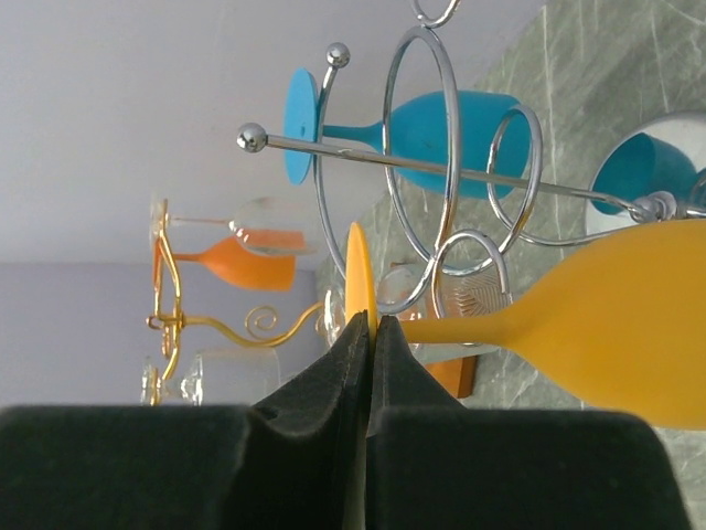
The actual distance between point (x=221, y=311) and point (x=222, y=330) is close to fifty-three centimetres.
The actual distance between point (x=39, y=264) and point (x=62, y=172) is close to thirty-six centimetres.
The actual distance between point (x=81, y=336) and point (x=628, y=321) is close to one hundred two centimetres.
Ranking point (x=222, y=330) and point (x=39, y=264) by depth, the farther comes out as point (x=39, y=264).
